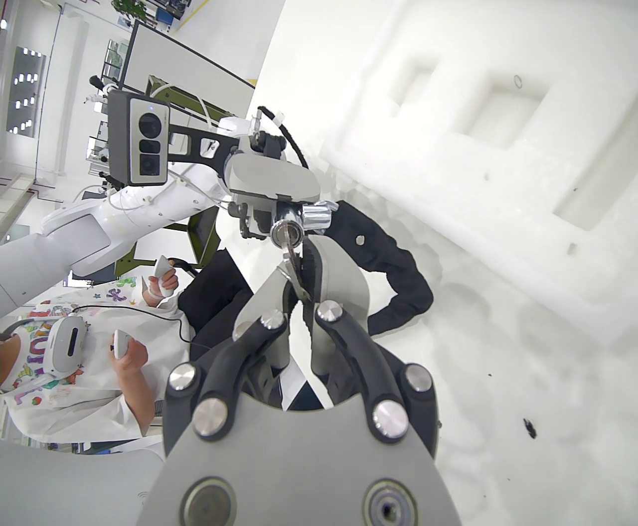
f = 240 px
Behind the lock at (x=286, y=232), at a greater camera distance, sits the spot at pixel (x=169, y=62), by 1.277 m.
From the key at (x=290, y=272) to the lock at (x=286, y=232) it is 0.026 m.
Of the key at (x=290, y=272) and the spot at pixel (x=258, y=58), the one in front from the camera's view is the key at (x=290, y=272).
